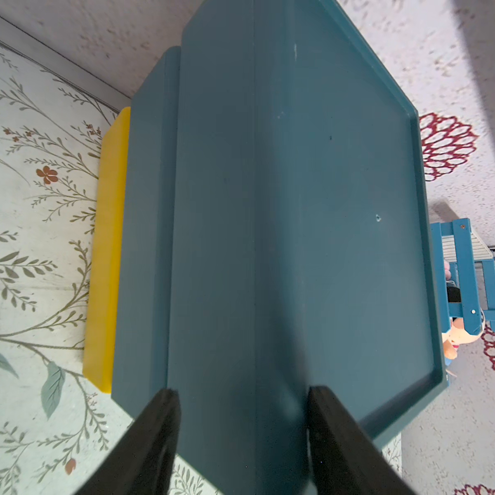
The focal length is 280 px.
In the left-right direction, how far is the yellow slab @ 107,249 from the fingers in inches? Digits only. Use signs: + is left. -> 4.2
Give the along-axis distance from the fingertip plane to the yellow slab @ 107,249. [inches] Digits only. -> 4.9
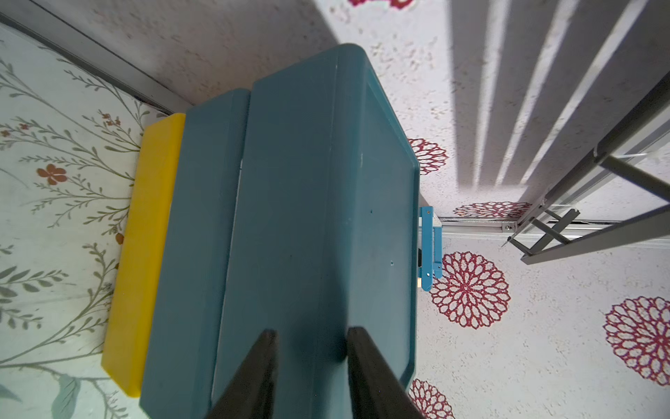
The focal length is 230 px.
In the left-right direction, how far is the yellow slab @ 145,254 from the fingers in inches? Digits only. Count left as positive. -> 5.0
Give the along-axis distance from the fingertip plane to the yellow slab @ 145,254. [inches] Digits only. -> 3.1
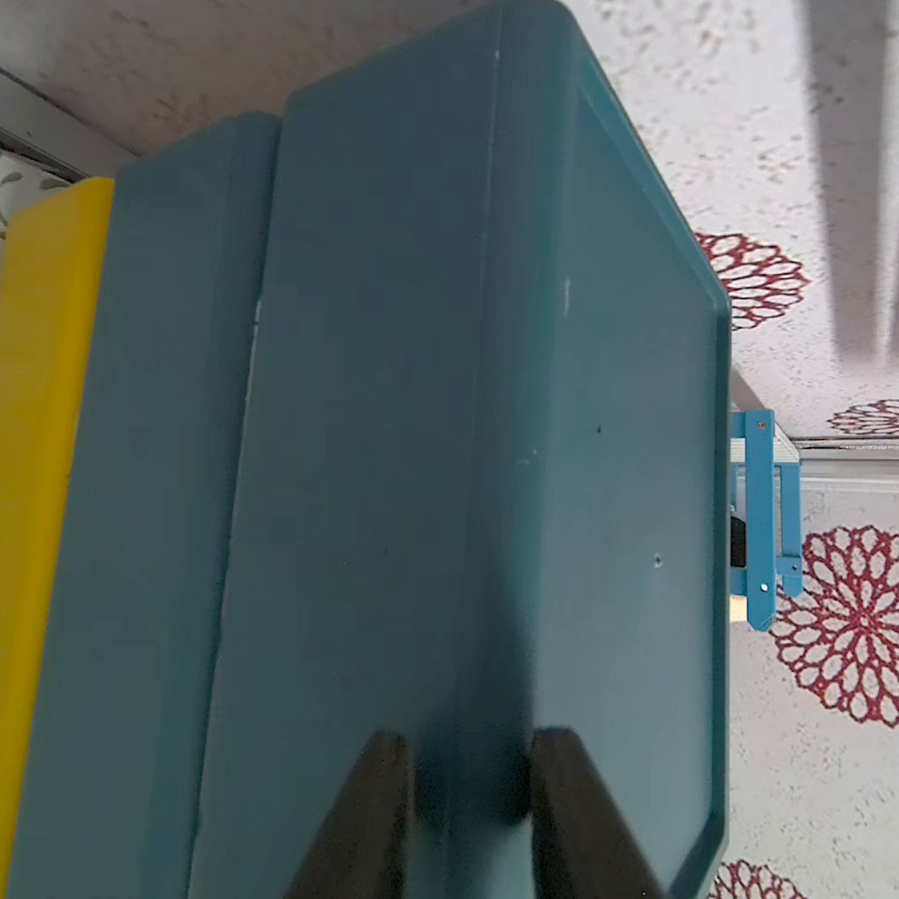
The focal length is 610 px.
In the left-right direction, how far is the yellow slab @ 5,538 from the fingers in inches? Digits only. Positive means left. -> 5.4
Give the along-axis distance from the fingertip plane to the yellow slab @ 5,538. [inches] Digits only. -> 3.1
